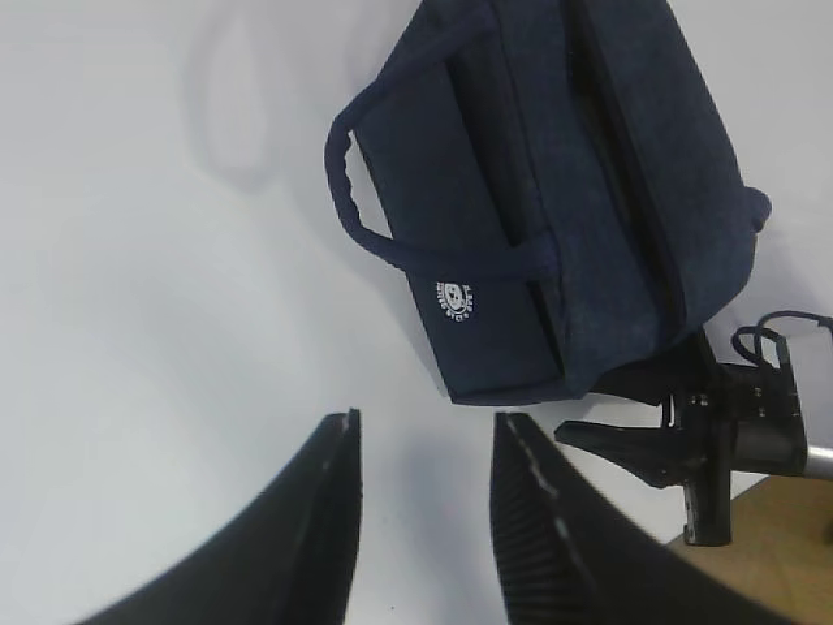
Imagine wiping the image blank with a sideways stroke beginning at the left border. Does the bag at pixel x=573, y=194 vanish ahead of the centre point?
no
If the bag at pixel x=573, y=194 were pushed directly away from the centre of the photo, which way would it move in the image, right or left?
right
